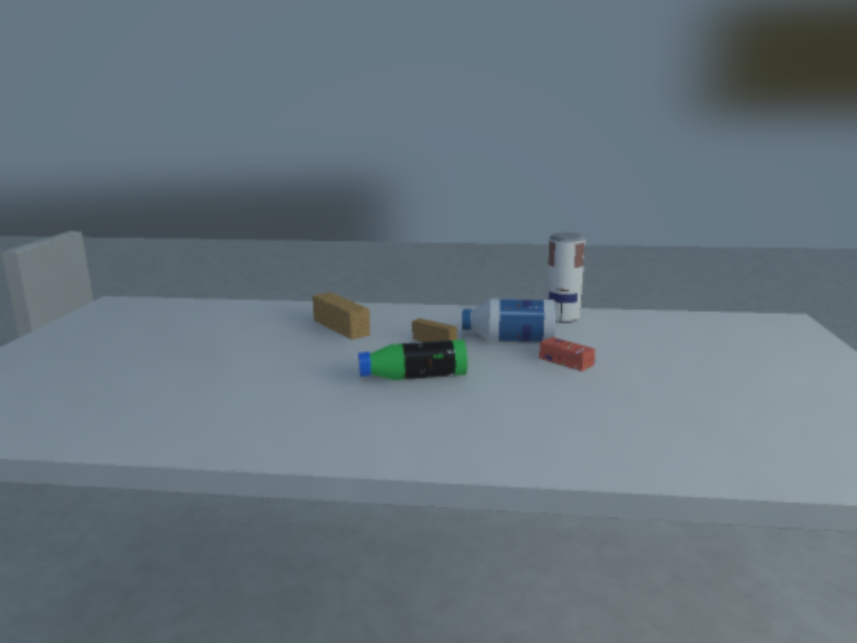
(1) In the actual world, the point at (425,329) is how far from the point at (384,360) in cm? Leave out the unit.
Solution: 15.6
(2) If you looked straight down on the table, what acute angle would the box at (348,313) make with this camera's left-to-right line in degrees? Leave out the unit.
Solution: 53
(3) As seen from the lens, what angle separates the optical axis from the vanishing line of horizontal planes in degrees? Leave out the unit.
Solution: 18
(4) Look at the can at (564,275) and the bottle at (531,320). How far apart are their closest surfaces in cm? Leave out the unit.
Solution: 5.5
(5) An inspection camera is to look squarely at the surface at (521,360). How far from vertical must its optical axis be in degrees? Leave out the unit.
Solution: 0
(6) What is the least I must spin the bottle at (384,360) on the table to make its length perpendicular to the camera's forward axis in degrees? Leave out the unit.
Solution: 10
